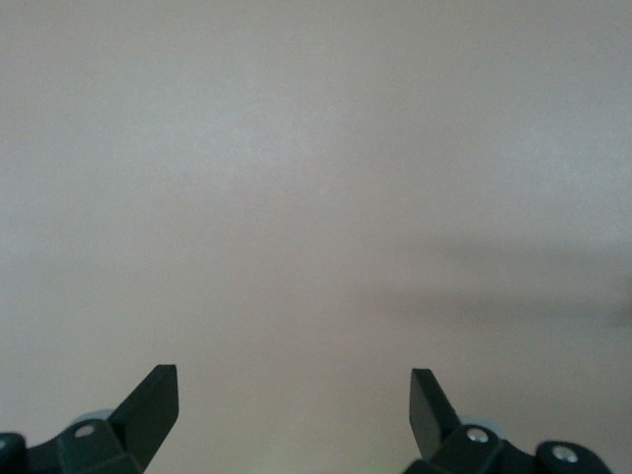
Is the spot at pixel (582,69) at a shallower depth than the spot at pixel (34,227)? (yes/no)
yes
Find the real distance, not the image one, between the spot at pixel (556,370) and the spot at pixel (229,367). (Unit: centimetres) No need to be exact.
51
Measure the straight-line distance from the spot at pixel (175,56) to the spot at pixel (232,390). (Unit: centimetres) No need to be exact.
54
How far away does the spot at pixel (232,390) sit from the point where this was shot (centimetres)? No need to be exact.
66
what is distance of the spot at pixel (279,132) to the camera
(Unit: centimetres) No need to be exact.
59
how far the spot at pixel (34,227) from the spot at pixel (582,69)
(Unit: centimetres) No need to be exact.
87
